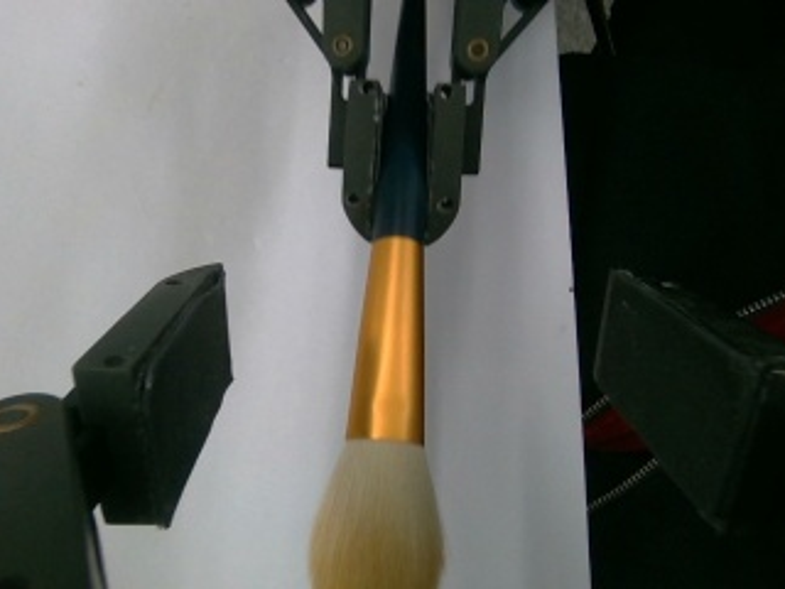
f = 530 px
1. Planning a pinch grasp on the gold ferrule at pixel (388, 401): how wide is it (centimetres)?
1.4
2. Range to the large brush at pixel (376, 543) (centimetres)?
9.3
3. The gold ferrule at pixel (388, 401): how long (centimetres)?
4.4
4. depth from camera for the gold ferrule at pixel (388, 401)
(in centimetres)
10.9
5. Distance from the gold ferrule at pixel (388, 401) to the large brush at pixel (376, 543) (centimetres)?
2.7
